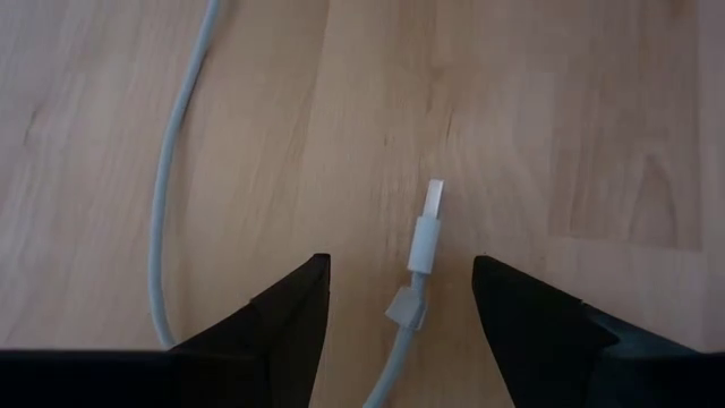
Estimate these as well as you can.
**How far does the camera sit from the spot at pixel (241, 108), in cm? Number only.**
14.5

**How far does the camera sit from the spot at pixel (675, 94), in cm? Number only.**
12.0

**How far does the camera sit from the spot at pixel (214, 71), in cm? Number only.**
15.1

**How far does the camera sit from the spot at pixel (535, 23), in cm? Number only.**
13.2

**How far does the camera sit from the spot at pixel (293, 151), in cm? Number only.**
13.8

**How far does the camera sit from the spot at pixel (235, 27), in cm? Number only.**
15.3

